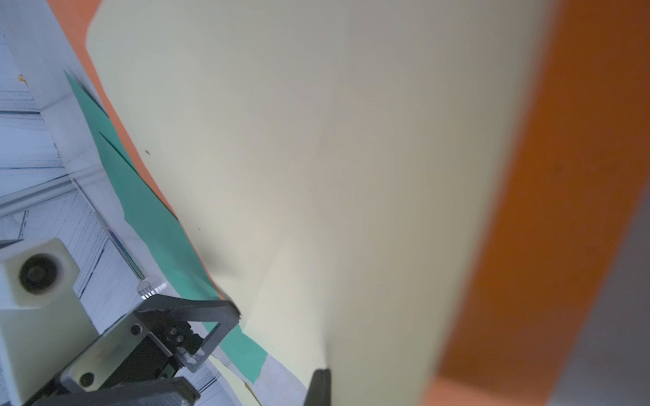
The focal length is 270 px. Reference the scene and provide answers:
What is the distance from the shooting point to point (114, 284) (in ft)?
2.10

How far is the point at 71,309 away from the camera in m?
0.16

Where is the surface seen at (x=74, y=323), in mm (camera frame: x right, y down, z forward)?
(-145, 65, 156)

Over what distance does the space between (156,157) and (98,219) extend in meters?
0.63

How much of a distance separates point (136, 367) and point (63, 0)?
0.19 m

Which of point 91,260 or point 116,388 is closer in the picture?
point 116,388

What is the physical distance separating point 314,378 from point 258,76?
8.2 centimetres

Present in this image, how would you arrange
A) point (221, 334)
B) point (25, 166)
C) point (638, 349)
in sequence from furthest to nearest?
point (25, 166) > point (221, 334) > point (638, 349)

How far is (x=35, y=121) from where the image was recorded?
0.46 metres

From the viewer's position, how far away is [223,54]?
2.58 inches

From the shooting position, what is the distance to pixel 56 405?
0.383 feet

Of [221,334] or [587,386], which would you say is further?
[221,334]

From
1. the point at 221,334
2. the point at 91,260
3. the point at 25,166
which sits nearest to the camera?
the point at 221,334

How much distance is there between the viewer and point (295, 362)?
154mm

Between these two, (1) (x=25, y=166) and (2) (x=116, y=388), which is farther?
(1) (x=25, y=166)

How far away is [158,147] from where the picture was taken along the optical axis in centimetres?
13.8

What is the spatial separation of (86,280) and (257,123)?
30.82 inches

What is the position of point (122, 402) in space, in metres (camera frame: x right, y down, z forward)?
(-0.093, 0.085, 0.120)

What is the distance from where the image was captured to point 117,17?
94mm

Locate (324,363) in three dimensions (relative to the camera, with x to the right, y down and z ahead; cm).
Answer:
(0.0, 7.2, 12.4)

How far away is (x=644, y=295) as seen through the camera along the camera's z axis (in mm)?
36

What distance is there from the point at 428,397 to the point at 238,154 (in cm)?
9.1

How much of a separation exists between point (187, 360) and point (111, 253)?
0.61 metres
